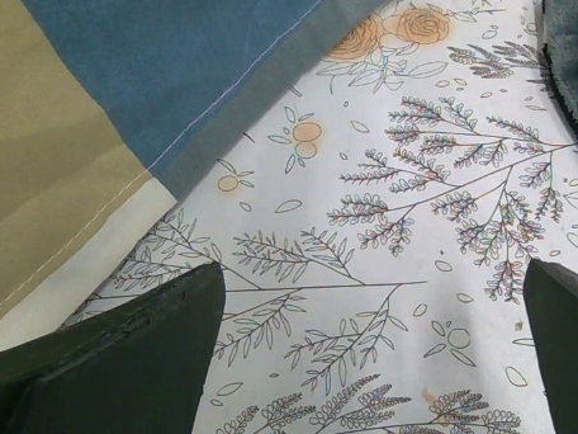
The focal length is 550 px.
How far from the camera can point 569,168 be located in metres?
0.221

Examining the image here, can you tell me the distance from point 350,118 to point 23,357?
0.612ft

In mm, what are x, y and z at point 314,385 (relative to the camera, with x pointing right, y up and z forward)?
(10, -60, 197)

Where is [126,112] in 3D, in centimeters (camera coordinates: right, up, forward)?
(-5.3, 3.5, 19.2)

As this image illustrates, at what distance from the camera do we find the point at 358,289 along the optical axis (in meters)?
0.211

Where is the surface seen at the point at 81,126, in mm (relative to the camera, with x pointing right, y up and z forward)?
(-63, 28, 181)

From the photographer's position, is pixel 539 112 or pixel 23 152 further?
pixel 539 112

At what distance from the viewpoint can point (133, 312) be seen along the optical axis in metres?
0.108

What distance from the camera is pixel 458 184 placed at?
0.741ft

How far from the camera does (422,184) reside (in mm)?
228

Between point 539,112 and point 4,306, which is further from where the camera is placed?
point 539,112

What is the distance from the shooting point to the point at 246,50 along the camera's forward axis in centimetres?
22.8

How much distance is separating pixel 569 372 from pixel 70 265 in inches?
6.65

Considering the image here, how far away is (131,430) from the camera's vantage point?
103 mm

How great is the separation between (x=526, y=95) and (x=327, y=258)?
0.123 meters

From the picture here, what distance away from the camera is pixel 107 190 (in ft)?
0.673

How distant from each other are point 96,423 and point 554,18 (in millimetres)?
258

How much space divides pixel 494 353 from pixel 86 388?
148mm

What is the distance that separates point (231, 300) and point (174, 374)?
9.3 cm

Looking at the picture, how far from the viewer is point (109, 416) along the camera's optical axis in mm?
96

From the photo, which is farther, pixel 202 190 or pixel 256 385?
pixel 202 190
